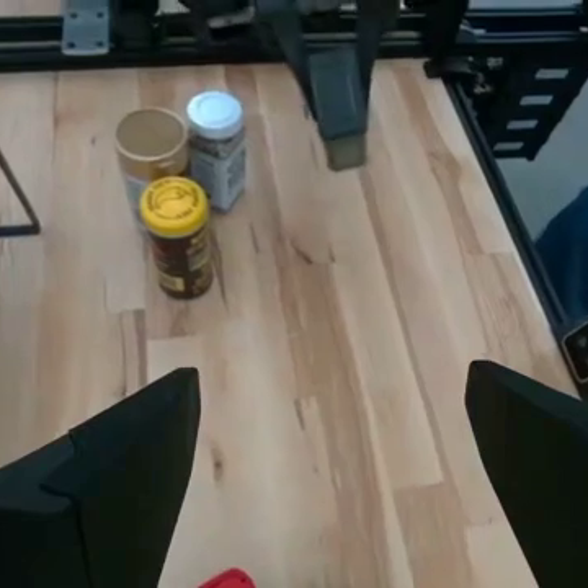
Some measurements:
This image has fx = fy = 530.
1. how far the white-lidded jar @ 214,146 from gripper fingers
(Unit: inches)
14.6 inches
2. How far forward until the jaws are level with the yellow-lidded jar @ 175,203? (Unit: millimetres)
289 millimetres
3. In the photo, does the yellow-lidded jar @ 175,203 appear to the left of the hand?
Yep
